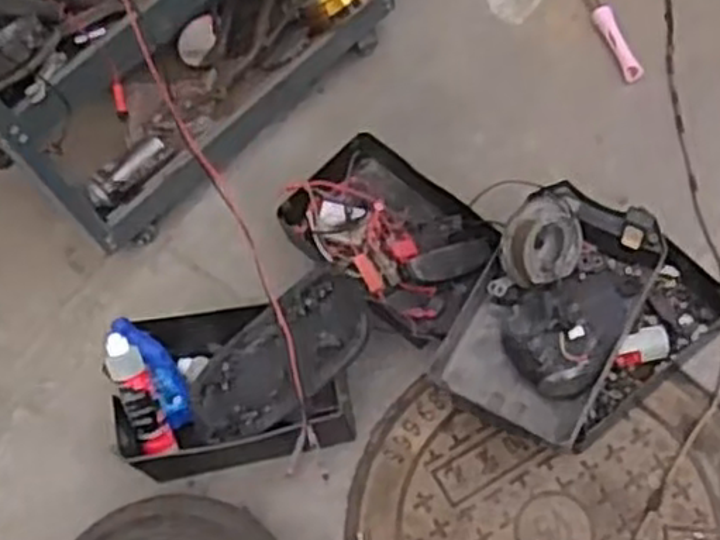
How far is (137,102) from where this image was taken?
153.7 cm

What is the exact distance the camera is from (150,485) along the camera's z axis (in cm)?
135.2

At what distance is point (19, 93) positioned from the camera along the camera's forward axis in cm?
122.8

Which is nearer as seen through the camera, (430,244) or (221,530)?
(221,530)

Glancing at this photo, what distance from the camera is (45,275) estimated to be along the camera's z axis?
159.4 cm

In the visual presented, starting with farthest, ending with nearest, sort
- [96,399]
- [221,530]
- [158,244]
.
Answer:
[158,244] → [96,399] → [221,530]

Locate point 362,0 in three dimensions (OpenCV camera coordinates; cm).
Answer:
(0.6, -44.3, 157.8)

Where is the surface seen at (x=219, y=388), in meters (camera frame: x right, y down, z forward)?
(-0.203, 0.172, 1.363)

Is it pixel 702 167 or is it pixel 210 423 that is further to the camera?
pixel 702 167

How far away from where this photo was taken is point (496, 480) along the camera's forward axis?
1341 mm

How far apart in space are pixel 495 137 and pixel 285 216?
379 mm

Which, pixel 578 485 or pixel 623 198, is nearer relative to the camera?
pixel 578 485

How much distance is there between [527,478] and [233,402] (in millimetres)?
435

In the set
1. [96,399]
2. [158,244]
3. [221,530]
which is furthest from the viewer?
[158,244]

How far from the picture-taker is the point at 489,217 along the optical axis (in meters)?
1.451

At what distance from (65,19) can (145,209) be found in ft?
1.191

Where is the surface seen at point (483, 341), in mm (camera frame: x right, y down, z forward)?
(178, 103, 1337)

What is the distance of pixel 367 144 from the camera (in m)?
1.563

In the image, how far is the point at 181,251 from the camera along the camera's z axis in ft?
5.116

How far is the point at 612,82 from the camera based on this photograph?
1.598 metres

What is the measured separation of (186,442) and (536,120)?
776 mm

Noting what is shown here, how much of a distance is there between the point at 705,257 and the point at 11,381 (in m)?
1.098

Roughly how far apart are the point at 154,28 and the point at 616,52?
78.6cm
